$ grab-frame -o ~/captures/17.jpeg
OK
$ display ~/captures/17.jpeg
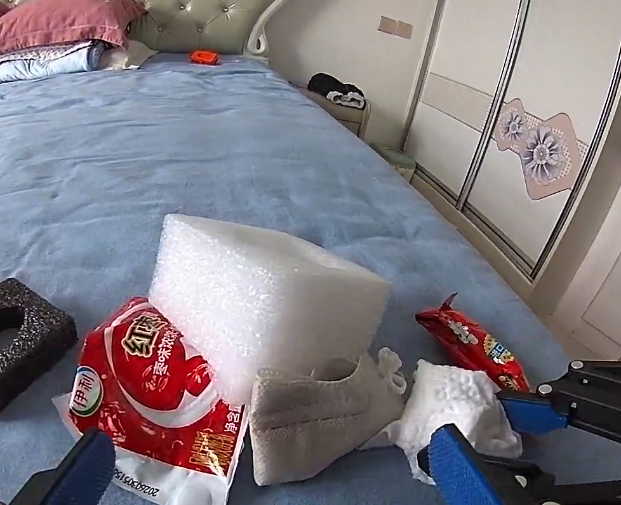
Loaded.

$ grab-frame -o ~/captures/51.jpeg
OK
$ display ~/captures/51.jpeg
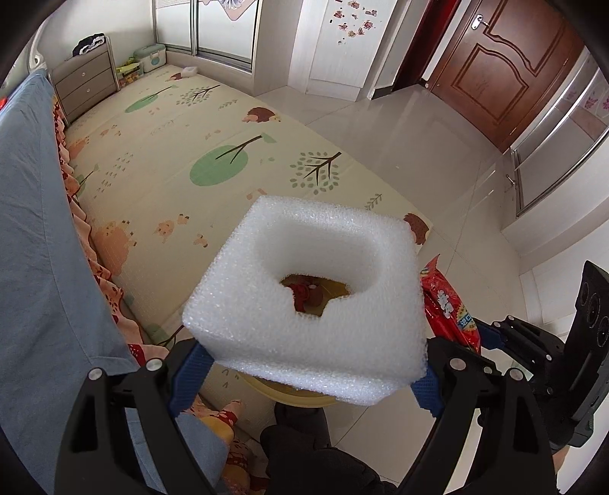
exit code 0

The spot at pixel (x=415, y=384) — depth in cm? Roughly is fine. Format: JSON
{"value_cm": 7}

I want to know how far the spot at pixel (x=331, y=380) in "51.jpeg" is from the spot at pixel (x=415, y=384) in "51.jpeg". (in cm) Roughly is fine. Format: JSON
{"value_cm": 4}

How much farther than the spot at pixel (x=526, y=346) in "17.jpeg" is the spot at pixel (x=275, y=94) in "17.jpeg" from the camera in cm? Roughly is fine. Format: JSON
{"value_cm": 66}

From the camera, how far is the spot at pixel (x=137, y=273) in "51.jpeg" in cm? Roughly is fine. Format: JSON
{"value_cm": 51}

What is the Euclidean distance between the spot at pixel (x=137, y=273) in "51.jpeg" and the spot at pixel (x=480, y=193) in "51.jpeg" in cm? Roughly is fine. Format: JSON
{"value_cm": 153}

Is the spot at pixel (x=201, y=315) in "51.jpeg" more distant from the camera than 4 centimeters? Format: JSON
{"value": true}

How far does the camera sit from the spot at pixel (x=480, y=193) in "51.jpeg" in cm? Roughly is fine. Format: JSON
{"value_cm": 99}

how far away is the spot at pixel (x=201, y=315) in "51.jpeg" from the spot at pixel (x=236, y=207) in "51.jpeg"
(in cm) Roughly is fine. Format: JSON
{"value_cm": 62}

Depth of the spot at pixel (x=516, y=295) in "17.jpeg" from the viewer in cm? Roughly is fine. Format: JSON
{"value_cm": 34}

